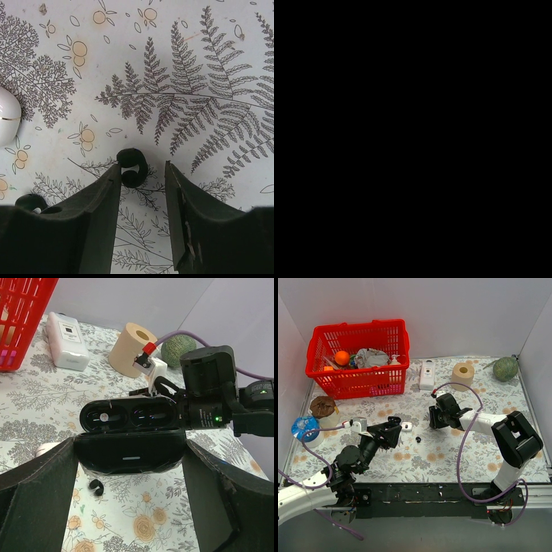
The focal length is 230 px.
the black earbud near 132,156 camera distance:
0.16 metres
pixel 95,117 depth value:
0.16 metres
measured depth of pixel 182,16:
0.13 metres
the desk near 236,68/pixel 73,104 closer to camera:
the desk near 236,68
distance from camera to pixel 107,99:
0.16 metres
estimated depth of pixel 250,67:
0.13 metres
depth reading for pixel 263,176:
0.14 metres
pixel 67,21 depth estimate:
0.15 metres
